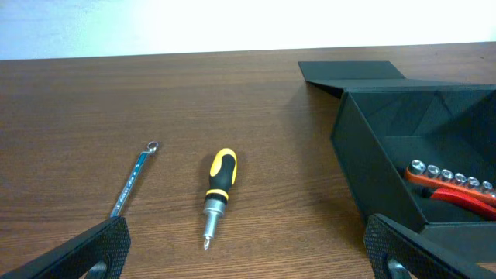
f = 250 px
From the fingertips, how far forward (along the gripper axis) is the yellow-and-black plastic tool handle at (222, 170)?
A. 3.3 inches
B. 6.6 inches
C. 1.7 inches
B. 6.6 inches
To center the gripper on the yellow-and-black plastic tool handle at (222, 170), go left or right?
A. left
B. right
A. left
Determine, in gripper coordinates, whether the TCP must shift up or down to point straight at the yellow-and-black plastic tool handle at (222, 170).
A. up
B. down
B. down
